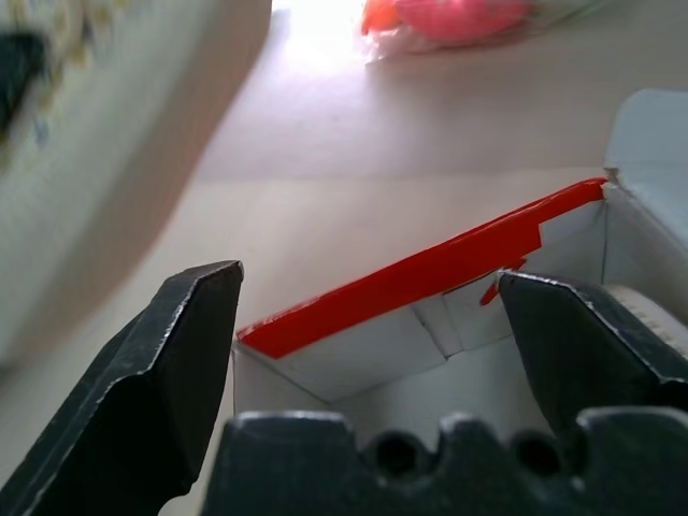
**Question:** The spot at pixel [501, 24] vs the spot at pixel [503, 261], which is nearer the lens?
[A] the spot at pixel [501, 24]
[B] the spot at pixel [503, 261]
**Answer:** B

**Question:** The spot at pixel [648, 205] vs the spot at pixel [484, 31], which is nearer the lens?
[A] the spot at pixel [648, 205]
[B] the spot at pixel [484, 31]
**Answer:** A

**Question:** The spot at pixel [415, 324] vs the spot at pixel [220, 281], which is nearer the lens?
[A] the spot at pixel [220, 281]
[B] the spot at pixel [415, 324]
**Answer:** A

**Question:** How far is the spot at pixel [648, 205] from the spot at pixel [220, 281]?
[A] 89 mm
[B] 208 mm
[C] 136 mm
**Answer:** C

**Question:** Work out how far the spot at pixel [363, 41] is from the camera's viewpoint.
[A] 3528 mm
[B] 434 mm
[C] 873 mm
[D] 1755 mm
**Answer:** B

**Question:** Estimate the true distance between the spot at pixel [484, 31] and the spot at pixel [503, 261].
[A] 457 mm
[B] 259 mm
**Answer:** B

